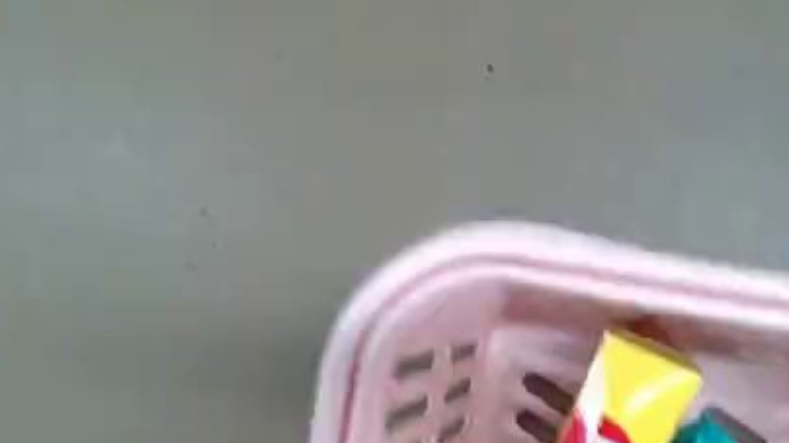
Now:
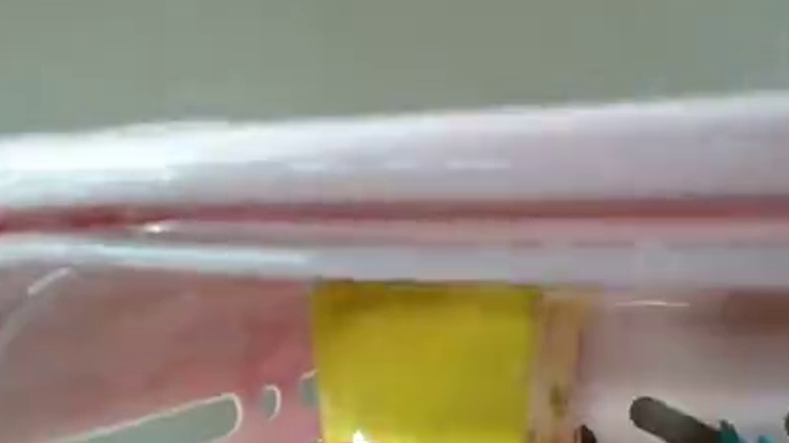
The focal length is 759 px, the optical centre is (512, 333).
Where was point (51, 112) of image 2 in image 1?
[216, 126]
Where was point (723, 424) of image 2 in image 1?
hidden
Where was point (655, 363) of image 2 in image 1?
hidden
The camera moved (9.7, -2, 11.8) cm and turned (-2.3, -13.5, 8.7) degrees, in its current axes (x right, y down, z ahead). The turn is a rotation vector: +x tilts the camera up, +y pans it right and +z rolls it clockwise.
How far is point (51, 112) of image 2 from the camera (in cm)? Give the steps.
Match in image 1: (216, 126)
Lens distortion: small
With the camera's turn undone = (216, 126) rotated by (2.3, 13.5, -8.7) degrees = (377, 139)
Shift in x = 377 - 51 = 326 px
Pixels from centre = 377 - 512 = -135 px
Depth = (focal length * move right - pixels from centre * move ahead) / shift = (759 * 9.7 - (-135) * 11.8) / 326 = (7362.3 - (-1593)) / 326 = 8955.3 / 326 = 27.5 cm
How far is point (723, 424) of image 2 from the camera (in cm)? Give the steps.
Match in image 1: hidden, so can't triangulate
Depth by eye: about 20.5 cm
